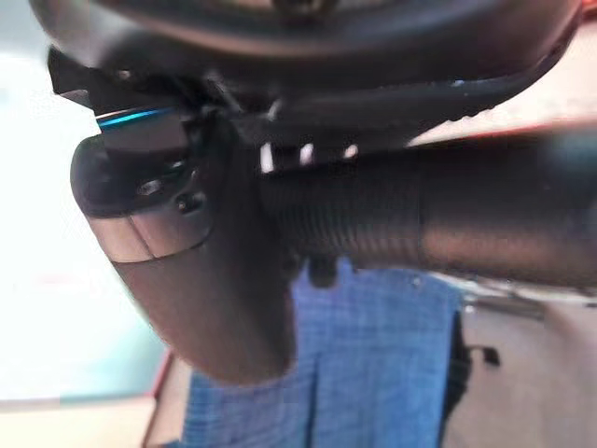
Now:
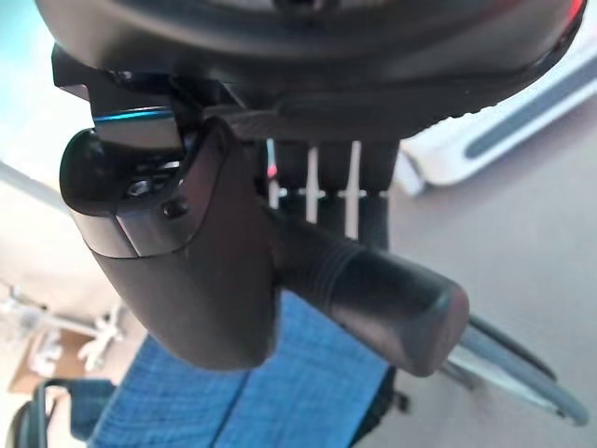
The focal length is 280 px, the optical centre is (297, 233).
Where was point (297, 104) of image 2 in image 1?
on the gripper
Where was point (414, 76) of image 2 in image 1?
on the gripper
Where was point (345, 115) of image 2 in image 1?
on the gripper
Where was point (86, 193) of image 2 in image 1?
on the gripper
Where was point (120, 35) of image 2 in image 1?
on the gripper
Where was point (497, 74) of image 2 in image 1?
on the gripper
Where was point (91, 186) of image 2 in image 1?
on the gripper
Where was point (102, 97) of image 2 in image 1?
on the gripper
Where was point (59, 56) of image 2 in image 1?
on the gripper
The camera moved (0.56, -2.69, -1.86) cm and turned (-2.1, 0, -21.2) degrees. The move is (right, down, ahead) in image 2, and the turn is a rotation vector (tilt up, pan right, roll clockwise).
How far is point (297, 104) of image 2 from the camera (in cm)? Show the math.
In image 1: it moves with the camera, so can't triangulate
Depth ≈ 6.0 cm
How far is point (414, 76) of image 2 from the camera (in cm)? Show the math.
In image 1: it moves with the camera, so can't triangulate
Depth ≈ 5.3 cm
